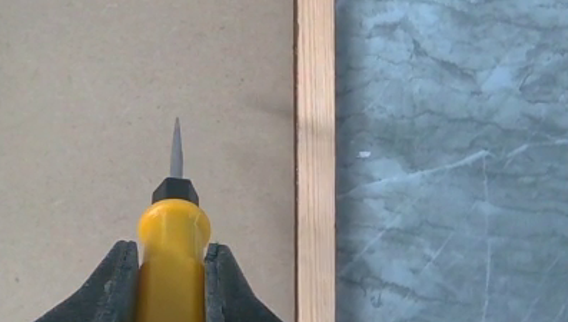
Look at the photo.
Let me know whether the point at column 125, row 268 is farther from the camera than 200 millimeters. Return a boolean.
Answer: False
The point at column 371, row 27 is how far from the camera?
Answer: The depth is 264 millimeters.
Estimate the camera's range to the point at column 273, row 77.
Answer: 259 millimeters, roughly.
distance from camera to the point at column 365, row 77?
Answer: It's 263 millimeters away.
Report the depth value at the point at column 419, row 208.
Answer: Approximately 259 millimeters.
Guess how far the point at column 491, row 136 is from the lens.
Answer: I'd estimate 257 millimeters.
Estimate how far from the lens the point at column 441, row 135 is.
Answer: It's 259 millimeters away.
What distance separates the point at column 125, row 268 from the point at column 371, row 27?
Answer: My estimate is 177 millimeters.
